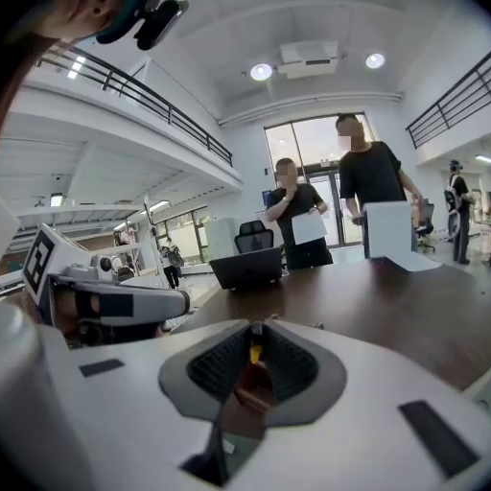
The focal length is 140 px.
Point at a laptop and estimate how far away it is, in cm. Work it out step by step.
Location: (255, 268)
Endpoints: (217, 277), (281, 263)
Apparent span = √((281 - 217)² + (277 - 263)²) = 66 px
Actual span ≈ 28.3 cm
Distance from the camera = focal length · actual span / apparent span = 140 · 28.3 / 66 = 60.0 cm
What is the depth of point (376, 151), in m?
0.78
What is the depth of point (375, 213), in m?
0.50
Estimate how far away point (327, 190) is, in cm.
381.5
